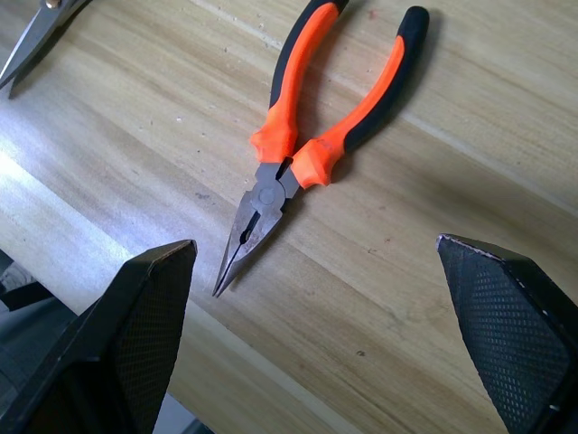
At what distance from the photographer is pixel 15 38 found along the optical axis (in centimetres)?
21.9

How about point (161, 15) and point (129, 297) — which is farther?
point (161, 15)

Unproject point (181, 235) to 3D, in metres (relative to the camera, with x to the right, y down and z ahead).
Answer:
(-0.057, 0.011, 0.197)

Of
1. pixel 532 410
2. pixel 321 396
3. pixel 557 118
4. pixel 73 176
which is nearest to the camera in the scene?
pixel 532 410

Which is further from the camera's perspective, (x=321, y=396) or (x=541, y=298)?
(x=321, y=396)

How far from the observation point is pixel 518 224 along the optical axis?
6.13 inches

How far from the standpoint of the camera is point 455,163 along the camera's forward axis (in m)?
0.16

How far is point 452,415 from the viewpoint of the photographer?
0.16m

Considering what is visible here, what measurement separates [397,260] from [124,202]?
0.15m

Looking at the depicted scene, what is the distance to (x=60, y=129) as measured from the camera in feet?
0.70

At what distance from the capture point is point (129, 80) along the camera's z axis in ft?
0.66

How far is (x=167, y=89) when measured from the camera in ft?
0.65

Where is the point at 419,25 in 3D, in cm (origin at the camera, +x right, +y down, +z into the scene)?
(5.9, -8.3, 15.4)

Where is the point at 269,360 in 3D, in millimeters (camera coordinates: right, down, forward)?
(-8, 77, 188)

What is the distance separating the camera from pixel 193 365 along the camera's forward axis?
0.660 feet

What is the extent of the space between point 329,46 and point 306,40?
17 millimetres

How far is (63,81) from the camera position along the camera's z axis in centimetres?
21.3

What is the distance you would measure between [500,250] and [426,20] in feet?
0.39

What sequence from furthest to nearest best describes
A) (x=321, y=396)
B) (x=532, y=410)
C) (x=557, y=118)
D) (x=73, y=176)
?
(x=73, y=176)
(x=321, y=396)
(x=557, y=118)
(x=532, y=410)

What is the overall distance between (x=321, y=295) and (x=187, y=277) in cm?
9.7

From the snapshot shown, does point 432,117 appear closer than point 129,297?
No

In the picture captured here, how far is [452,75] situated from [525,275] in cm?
12.1

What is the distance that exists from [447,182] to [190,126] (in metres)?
0.13
